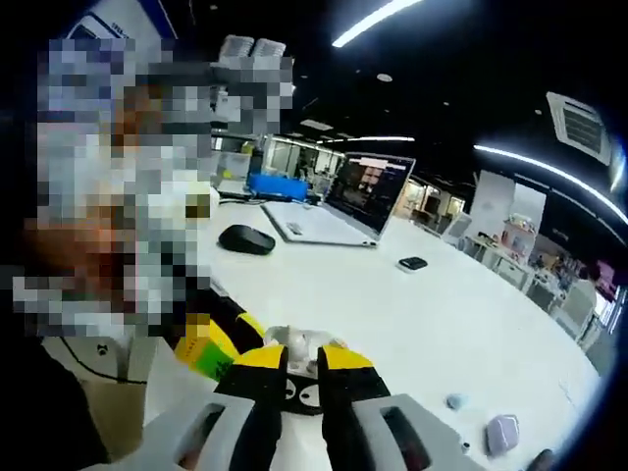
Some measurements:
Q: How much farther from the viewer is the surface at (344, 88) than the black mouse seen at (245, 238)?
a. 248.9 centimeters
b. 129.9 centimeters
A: a
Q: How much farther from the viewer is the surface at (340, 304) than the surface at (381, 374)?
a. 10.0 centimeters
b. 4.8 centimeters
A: a
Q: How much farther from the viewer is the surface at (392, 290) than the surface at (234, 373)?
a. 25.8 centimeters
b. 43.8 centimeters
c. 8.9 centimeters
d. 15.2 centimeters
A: a
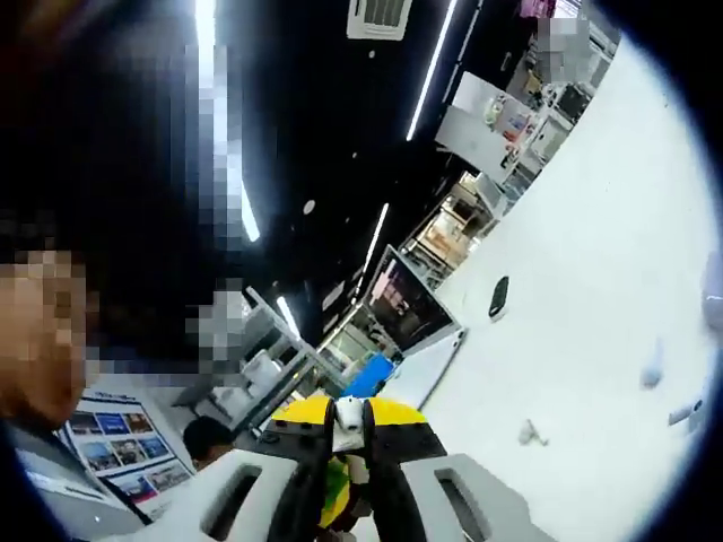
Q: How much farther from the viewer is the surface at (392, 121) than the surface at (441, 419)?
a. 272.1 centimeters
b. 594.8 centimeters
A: a
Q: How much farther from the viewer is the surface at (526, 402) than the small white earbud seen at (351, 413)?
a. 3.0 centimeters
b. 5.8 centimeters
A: b
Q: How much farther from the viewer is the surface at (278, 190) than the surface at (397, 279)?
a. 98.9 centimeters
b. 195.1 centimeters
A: b
